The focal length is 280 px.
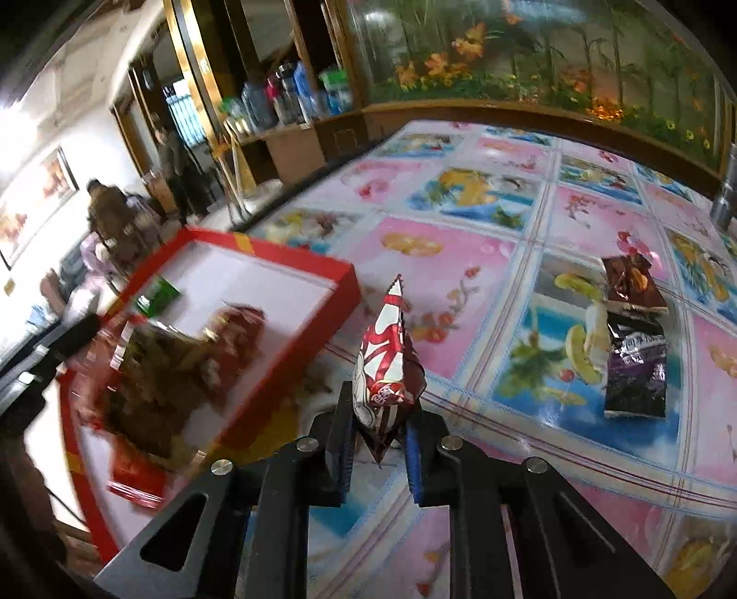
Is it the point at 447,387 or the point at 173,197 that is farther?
the point at 173,197

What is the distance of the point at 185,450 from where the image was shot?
4.63 inches

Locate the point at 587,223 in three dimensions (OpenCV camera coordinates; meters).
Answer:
(0.198, -0.088, 0.201)

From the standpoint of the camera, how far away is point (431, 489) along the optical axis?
63 millimetres

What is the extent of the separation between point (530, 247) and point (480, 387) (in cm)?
12.7

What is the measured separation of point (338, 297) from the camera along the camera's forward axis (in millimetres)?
163

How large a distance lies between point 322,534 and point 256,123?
74.47 inches

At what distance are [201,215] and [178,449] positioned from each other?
3.59 metres

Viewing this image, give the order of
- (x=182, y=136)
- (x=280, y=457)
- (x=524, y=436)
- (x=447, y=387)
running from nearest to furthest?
(x=280, y=457)
(x=524, y=436)
(x=447, y=387)
(x=182, y=136)

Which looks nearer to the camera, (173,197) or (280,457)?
(280,457)

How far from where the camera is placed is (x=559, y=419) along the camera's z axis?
110mm

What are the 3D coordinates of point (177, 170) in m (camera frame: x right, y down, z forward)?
(-2.203, -1.625, 2.254)

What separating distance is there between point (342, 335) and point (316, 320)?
0.03m

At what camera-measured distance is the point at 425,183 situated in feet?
0.97

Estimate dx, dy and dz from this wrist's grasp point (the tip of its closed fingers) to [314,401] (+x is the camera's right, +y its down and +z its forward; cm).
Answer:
(-3.4, 0.9, 1.7)

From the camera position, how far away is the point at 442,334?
15.8cm

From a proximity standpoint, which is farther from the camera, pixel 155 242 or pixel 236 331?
pixel 155 242

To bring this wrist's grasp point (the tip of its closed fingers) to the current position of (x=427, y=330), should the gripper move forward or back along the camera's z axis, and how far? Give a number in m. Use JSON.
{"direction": "forward", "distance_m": 0.034}

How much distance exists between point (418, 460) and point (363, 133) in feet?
4.93

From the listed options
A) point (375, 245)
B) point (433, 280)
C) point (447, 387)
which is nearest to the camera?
point (447, 387)

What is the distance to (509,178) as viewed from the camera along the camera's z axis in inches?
10.89

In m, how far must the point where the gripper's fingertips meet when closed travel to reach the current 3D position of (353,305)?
0.07

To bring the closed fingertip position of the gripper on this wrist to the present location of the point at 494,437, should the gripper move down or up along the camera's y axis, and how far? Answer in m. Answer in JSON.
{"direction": "down", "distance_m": 0.019}

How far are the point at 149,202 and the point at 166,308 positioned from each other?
4.04m

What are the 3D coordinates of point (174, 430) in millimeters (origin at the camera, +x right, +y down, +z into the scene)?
(-113, 63, 119)

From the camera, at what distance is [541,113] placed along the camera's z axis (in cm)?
74.5

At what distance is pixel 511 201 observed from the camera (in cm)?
24.1
